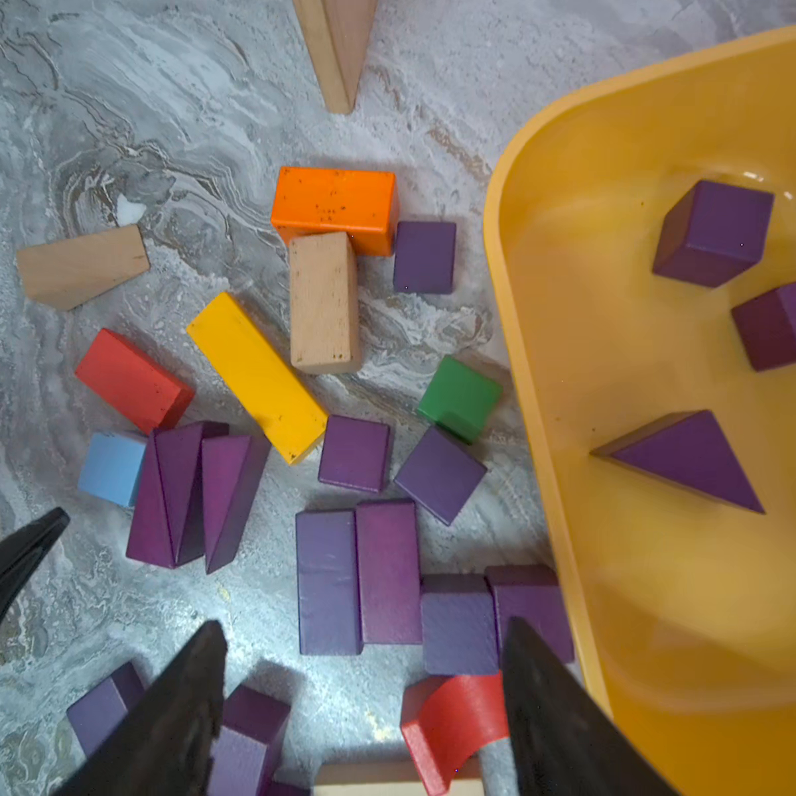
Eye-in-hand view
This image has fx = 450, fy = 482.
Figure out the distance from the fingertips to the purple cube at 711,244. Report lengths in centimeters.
Around 20.0 cm.
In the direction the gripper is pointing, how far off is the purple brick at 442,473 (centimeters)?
Around 9.5 cm.
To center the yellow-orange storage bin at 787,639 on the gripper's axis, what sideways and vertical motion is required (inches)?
7.0 in to the right, 3.2 in down.
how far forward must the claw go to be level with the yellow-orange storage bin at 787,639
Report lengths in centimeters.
Around 6.2 cm.
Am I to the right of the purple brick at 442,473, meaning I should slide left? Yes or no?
No.
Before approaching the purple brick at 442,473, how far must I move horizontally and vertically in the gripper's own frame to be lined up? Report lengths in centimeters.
3.6 cm to the right, 2.8 cm down.
